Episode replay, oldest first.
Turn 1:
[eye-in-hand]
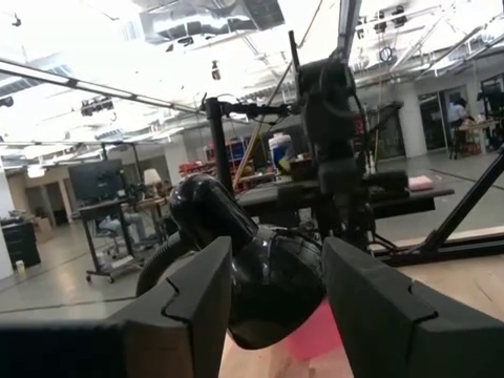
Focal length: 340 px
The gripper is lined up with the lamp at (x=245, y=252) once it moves 13 mm left and 102 mm down.
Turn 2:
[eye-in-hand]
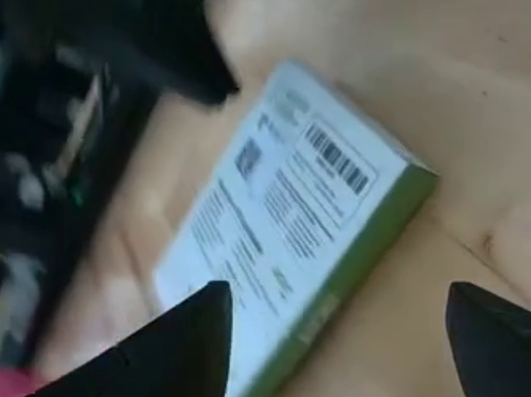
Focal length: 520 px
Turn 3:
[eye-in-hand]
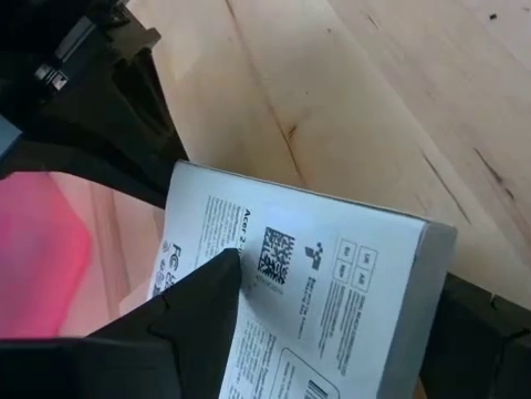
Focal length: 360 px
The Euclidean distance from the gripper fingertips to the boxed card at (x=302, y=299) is 21 mm.
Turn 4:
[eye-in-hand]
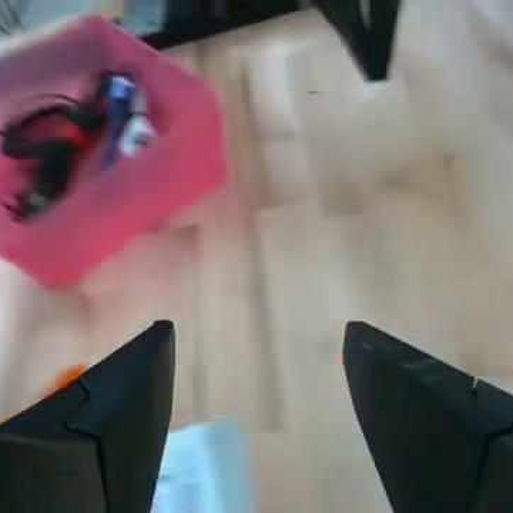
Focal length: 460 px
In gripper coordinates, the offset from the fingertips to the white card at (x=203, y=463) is 19 mm left, 130 mm down and 97 mm forward.
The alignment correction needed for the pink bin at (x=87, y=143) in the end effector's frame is 134 mm left and 13 mm up.
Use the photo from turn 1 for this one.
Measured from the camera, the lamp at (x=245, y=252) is 311 mm away.
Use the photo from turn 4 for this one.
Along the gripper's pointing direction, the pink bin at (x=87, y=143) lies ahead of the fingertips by 343 mm.
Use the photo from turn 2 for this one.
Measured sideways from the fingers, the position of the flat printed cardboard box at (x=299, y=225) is 9 mm left.
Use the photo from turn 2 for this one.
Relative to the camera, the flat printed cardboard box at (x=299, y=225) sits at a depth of 167 mm.
